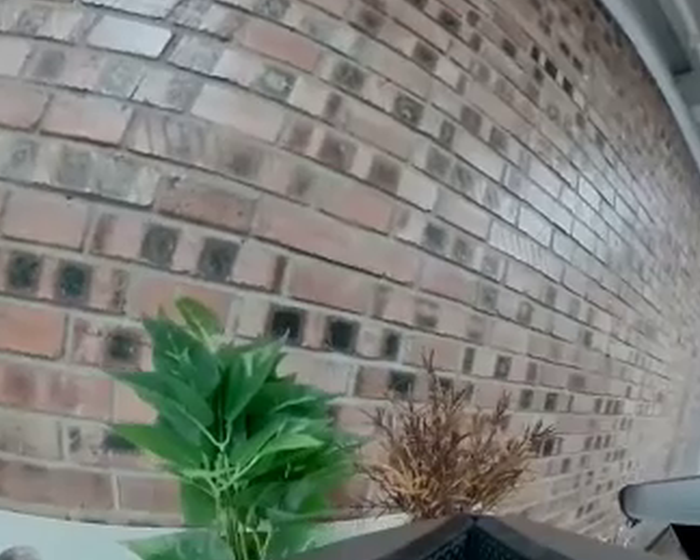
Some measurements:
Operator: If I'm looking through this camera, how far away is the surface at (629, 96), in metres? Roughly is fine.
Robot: 0.83 m.
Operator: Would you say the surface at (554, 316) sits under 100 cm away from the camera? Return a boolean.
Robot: True
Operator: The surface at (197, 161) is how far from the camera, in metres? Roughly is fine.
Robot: 0.41 m.
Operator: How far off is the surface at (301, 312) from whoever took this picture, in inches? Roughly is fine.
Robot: 17 in.
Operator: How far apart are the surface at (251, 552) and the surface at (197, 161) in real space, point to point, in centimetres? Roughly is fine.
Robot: 41 cm.
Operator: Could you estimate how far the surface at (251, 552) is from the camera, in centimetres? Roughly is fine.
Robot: 22 cm.
